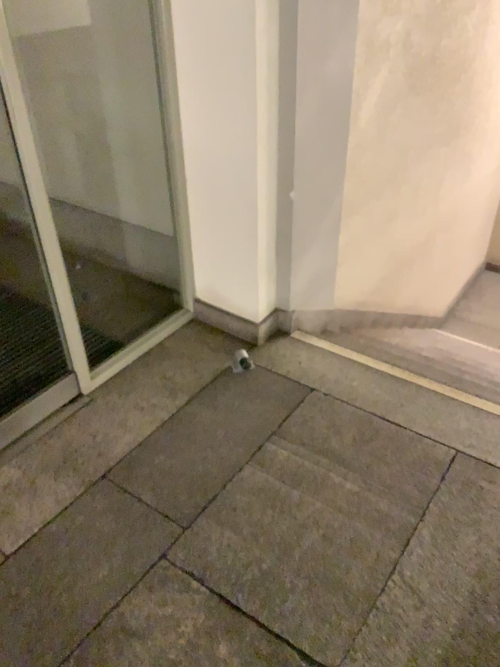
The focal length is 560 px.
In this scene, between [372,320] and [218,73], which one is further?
[372,320]

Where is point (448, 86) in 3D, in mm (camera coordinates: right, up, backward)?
(1258, 1518, -3529)

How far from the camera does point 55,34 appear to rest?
8.07 ft

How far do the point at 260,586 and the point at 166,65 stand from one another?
68.7 inches

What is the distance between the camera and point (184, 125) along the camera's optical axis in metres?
2.10

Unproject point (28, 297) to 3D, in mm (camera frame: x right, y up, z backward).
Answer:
(-1114, 148, -2824)

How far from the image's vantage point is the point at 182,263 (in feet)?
7.97

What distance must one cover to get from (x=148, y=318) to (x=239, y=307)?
1.55 feet

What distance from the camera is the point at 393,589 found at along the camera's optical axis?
4.90 feet

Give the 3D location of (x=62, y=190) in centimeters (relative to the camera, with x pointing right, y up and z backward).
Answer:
(-99, 72, -296)

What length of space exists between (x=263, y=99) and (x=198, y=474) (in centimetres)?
127

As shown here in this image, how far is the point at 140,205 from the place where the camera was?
105 inches

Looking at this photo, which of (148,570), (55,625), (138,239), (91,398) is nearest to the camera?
(55,625)

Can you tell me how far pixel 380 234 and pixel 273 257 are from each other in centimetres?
128

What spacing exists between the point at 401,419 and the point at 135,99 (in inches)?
66.3

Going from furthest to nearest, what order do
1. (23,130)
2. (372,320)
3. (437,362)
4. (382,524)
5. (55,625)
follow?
(372,320), (437,362), (23,130), (382,524), (55,625)

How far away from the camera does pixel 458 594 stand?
1.48 meters

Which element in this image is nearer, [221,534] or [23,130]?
[221,534]

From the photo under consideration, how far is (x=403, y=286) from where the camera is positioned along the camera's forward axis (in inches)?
162

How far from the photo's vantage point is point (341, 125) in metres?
2.33

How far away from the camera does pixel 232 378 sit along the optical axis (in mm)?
2244

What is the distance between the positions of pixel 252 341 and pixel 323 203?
2.21 ft

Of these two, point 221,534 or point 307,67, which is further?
point 307,67
